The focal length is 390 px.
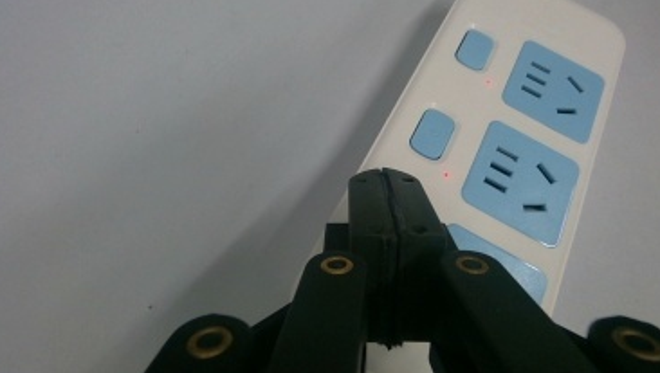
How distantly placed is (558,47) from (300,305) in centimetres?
14.7

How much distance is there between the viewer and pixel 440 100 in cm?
13.6

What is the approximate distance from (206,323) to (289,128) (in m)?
0.104

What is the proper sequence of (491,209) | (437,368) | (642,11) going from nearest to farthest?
1. (437,368)
2. (491,209)
3. (642,11)

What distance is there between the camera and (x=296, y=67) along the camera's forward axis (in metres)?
0.167

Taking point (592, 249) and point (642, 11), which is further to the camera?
point (642, 11)

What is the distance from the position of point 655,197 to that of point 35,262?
24.0cm

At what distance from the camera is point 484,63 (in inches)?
5.59

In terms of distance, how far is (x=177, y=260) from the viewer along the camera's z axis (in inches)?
5.35

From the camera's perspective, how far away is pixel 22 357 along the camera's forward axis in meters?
0.123

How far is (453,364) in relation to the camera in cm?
6.8

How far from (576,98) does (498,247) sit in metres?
0.068

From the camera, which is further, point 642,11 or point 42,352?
point 642,11

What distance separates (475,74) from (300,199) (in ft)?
0.259

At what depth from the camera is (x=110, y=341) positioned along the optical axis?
0.414ft

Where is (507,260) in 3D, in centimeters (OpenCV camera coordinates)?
(5.4, 2.2, 11.8)

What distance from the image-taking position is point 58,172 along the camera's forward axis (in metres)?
0.142

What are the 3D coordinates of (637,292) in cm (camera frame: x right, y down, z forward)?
(11.9, 4.1, 14.7)

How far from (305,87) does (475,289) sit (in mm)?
121

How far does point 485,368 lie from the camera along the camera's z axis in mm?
53

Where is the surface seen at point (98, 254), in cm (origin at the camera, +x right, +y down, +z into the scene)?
(-7.8, 2.3, 13.4)

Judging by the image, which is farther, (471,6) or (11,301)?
(471,6)

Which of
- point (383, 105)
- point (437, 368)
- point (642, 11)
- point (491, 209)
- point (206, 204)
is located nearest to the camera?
point (437, 368)
